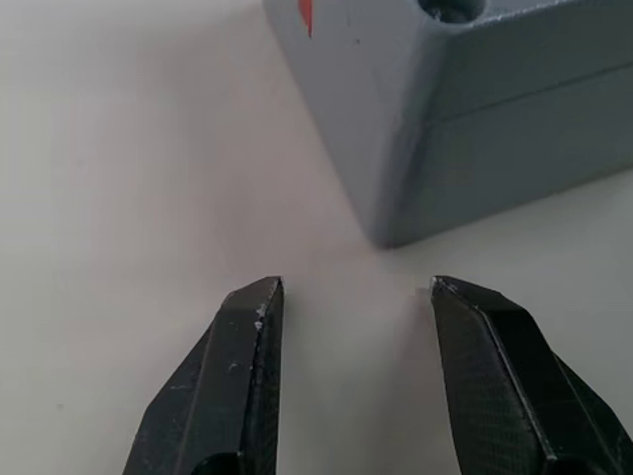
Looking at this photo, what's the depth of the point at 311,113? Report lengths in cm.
11.9 cm
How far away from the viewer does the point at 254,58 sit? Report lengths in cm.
12.8 cm
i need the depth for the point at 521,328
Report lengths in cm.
7.2 cm
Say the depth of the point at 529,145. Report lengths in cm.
8.5 cm
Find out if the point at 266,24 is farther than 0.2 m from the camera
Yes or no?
no
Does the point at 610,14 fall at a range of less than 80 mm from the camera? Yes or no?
yes
